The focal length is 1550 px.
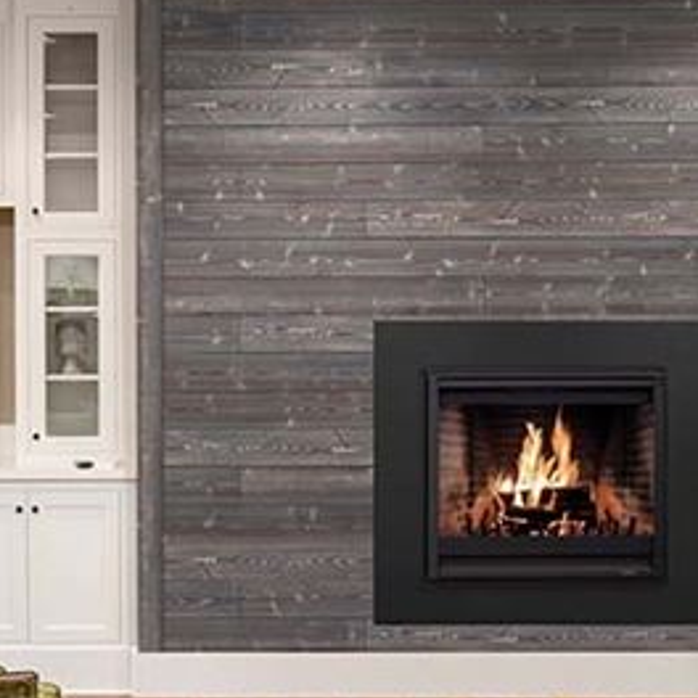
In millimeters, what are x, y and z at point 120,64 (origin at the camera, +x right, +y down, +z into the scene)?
(-853, -1060, 5896)

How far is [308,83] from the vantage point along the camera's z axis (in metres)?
5.65

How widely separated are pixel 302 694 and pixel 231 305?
1431 mm

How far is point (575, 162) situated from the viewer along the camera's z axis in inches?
222

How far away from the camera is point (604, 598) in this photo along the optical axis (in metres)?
5.66

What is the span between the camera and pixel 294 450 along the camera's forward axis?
5.64 m

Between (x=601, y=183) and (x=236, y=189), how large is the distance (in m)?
1.32

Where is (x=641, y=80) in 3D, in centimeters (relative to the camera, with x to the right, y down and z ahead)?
(106, -97, 565)

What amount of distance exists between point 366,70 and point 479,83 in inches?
16.3

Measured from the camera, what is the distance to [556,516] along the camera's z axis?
5.77 m

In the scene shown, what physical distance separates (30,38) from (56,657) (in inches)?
90.9

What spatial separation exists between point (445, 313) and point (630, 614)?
4.27ft

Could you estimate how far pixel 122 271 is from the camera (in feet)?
19.2

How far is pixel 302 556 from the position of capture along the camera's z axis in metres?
5.63

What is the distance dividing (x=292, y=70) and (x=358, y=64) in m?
0.24

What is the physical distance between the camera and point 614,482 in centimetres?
578

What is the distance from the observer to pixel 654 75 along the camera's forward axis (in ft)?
18.5

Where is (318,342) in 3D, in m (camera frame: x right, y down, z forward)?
(-0.11, -0.02, 5.64)
